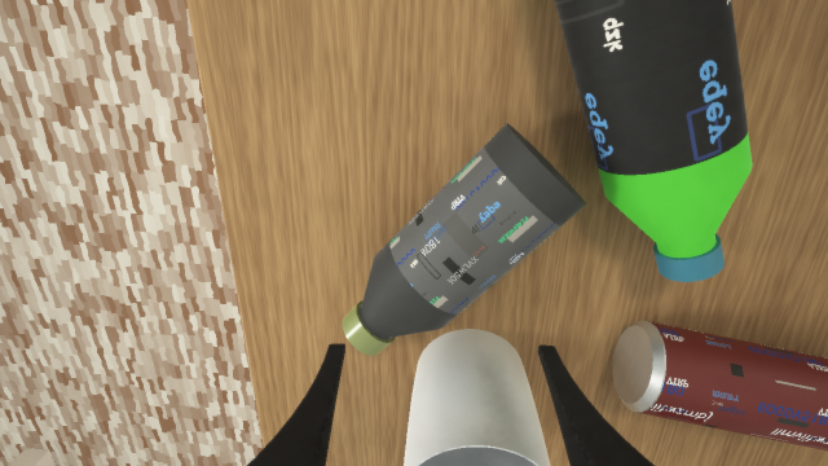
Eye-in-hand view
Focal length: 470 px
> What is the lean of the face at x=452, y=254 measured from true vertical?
about 73 degrees
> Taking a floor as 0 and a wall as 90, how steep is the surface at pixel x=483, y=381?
about 89 degrees
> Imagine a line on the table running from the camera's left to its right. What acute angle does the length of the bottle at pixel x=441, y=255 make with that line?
about 48 degrees
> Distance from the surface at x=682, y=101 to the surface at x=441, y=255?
about 0.118 m
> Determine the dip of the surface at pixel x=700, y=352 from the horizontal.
about 65 degrees
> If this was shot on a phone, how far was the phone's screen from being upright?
about 66 degrees
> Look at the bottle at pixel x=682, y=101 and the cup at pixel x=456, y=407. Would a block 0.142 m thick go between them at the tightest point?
no
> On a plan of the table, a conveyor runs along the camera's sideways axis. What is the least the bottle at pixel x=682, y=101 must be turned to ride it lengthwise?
about 68 degrees
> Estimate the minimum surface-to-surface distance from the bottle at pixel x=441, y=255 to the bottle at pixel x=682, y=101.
about 0.010 m
